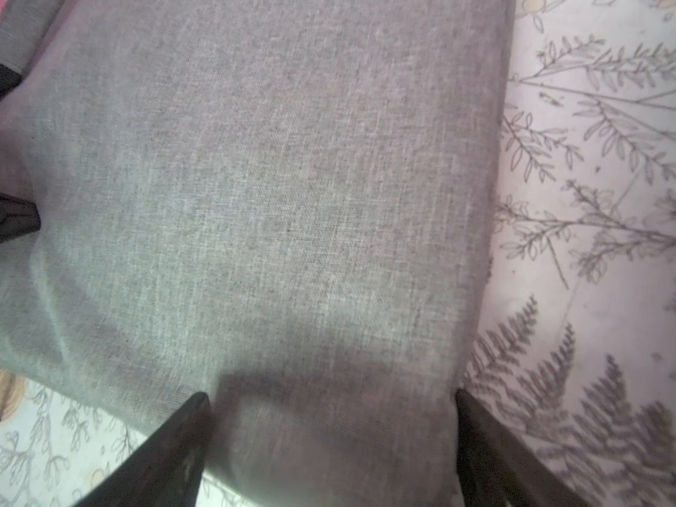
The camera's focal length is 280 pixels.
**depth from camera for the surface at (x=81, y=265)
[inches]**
4.8 in

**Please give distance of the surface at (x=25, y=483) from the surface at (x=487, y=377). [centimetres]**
23.3 cm

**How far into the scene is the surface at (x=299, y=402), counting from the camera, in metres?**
0.093 m

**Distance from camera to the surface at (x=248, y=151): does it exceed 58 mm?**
Yep

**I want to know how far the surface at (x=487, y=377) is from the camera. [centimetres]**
10.0 cm

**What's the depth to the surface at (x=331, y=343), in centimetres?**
9.2 cm

